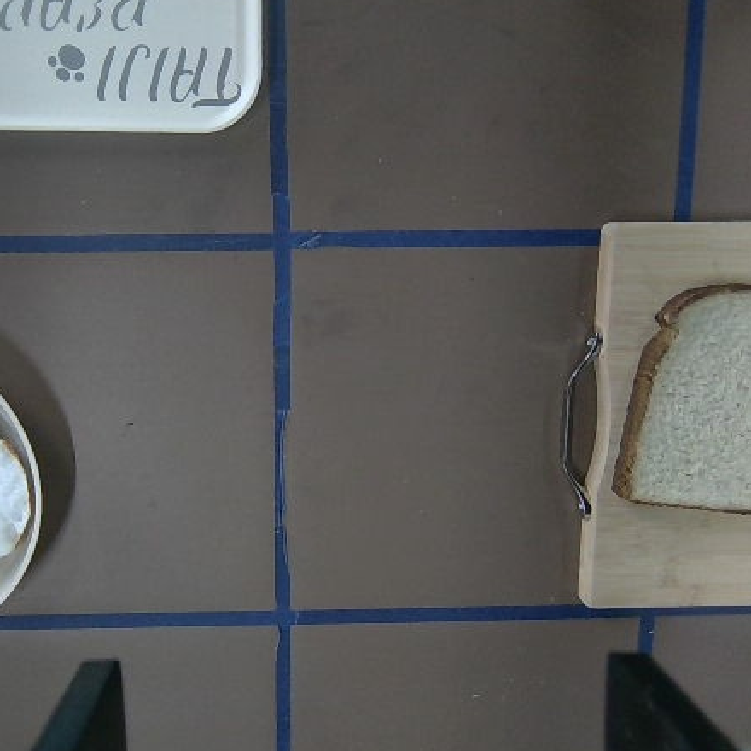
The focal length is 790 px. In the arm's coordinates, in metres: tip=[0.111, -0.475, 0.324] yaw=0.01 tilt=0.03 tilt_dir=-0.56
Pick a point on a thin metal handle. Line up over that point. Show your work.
Thin metal handle: pixel (569, 425)
Going straight down, the gripper lands at: (307, 413)
Gap right in the image ≈ 0.162 m
Gap up in the image ≈ -0.012 m
Image right, in the arm's axes = (cos(yaw), sin(yaw)) = (cos(0.01), sin(0.01)) = (1.000, 0.010)
Image up, in the arm's axes = (-sin(yaw), cos(yaw)) = (-0.010, 1.000)
Move = gap right × image right + gap up × image up = 0.162 × (1.000, 0.010) + (-0.012) × (-0.010, 1.000) = (0.162, -0.010) m
New position = tip + move = (0.111, -0.475) + (0.162, -0.010) = (0.273, -0.485) m
Distance to move = √(0.162² + (-0.010)²) = 0.162 m
Already lined up (within 0.02 m)? 0.162 ≥ 0.02, so no
